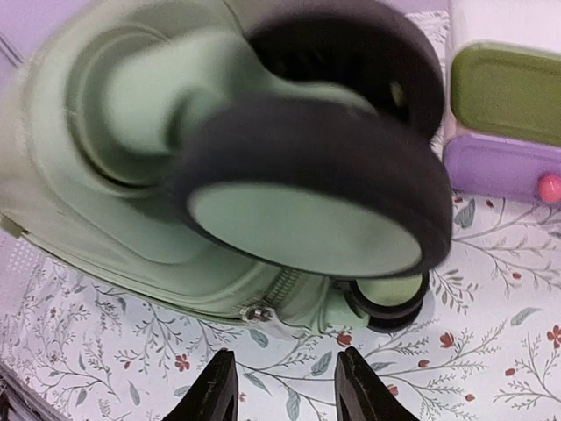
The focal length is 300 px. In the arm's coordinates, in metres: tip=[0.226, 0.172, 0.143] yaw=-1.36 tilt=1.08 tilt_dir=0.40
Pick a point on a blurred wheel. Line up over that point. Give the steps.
Blurred wheel: at (307, 175)
Going straight down, the gripper lands at: (347, 374)
Offset right in the picture: about 0.030 m, ignoring height (the point only appears left of the landing spot because of the viewpoint)
Offset up in the picture: about 0.015 m
Picture right, in the arm's axes = (cos(yaw), sin(yaw)) = (cos(-1.36), sin(-1.36)) = (0.209, -0.978)
Picture up, in the arm's axes = (-sin(yaw), cos(yaw)) = (0.978, 0.209)
Move = offset right * picture right + offset up * picture up = 0.030 * (0.209, -0.978) + 0.015 * (0.978, 0.209) = (0.021, -0.026) m
New position = tip + move = (0.226, 0.172) + (0.021, -0.026) = (0.247, 0.146) m
Length of the move = sqrt(0.021^2 + (-0.026)^2) = 0.033 m
Lined up before the move (within 0.02 m)? 0.033 >= 0.02, so no
